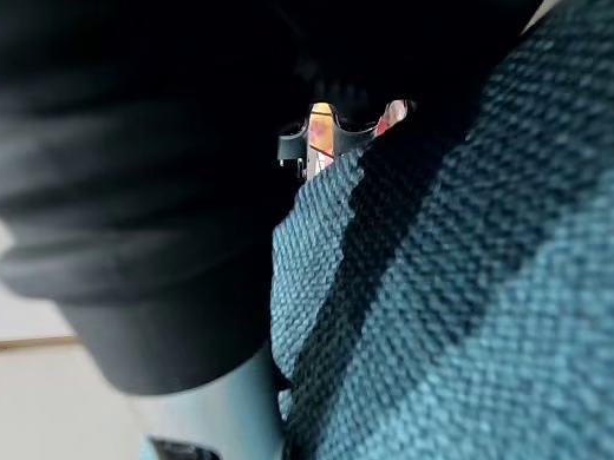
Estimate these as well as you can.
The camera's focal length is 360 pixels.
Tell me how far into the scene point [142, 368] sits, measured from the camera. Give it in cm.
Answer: 6.5 cm.
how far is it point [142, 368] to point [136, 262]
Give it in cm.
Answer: 2.2 cm.
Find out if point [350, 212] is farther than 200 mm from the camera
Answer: No.
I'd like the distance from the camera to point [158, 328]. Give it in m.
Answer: 0.061 m.
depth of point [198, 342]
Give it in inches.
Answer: 2.5 in.
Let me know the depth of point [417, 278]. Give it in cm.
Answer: 7.8 cm.
